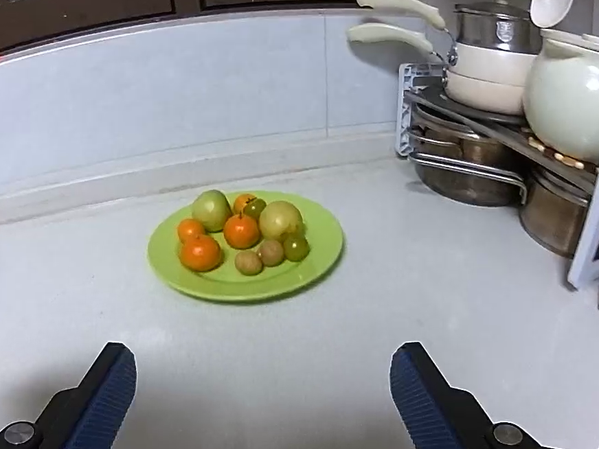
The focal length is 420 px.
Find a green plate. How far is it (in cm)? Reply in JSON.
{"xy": [220, 284], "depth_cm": 42.2}
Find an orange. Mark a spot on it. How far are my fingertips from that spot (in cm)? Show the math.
Where the fingertips would meet: pixel (266, 347), depth: about 12.9 cm
Orange: pixel (201, 252), depth: about 43.7 cm
Ahead = object depth - fingertip depth = 43.7 - 12.9 = 30.8 cm
Right of the fingertips: about -6.5 cm
Down from the fingertips: about -1.4 cm
Distance = sqrt(ahead^2 + right^2 + down^2) = sqrt(30.8^2 + (-6.5)^2 + (-1.4)^2) = 31.5 cm
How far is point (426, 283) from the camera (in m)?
0.418
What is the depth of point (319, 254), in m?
0.451
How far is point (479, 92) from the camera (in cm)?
48.6
